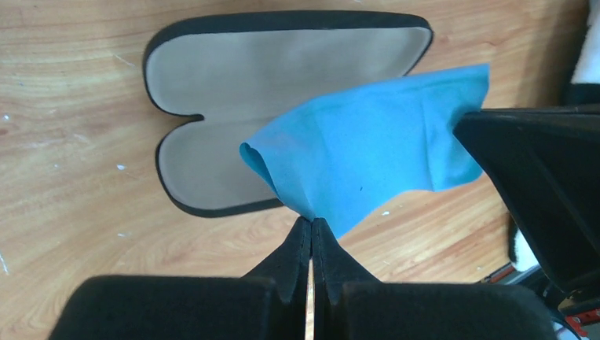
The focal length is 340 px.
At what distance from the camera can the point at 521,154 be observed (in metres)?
0.129

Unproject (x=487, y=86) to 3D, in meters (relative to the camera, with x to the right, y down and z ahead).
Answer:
(0.084, -0.037, 0.149)

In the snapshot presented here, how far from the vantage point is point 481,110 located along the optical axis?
5.96 inches

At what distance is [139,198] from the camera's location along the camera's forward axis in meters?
0.195

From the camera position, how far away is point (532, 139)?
0.124 meters

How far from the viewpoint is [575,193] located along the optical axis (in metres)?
0.114

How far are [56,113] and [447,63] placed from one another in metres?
0.257

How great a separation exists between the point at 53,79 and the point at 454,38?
0.259m

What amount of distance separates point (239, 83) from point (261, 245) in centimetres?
11.2

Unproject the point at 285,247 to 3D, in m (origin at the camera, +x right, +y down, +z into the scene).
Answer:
(-0.004, 0.024, 0.104)

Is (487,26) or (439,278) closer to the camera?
(487,26)

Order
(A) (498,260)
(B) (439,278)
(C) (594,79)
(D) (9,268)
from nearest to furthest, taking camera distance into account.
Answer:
1. (D) (9,268)
2. (C) (594,79)
3. (B) (439,278)
4. (A) (498,260)

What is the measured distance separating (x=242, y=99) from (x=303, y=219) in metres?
0.092

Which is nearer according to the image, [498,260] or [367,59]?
[367,59]

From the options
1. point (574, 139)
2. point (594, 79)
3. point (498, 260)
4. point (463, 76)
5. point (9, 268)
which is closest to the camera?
point (574, 139)

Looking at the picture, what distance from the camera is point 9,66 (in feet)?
0.514

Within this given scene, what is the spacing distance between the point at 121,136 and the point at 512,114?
0.186 m

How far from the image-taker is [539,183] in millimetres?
125

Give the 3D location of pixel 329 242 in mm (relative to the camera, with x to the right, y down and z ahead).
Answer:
(9, 23, 108)

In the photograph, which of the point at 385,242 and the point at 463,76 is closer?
the point at 463,76

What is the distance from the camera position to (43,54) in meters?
0.160

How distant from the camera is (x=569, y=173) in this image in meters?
0.115

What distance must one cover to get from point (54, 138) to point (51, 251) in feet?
0.201
